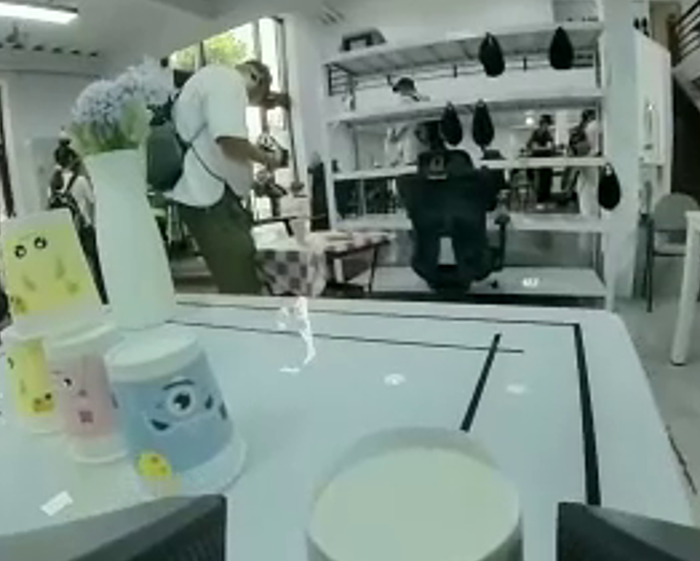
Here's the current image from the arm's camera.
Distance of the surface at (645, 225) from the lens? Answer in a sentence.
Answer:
In camera coordinates, the surface at (645, 225) has a depth of 2.528 m.
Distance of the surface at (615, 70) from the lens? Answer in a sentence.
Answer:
In camera coordinates, the surface at (615, 70) has a depth of 2.293 m.
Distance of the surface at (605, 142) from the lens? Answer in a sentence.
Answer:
In camera coordinates, the surface at (605, 142) has a depth of 2.430 m.
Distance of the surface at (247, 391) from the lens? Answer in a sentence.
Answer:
In camera coordinates, the surface at (247, 391) has a depth of 0.326 m.
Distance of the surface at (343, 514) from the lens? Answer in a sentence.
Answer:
In camera coordinates, the surface at (343, 514) has a depth of 0.074 m.
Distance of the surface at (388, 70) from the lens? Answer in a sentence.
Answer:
In camera coordinates, the surface at (388, 70) has a depth of 3.154 m.
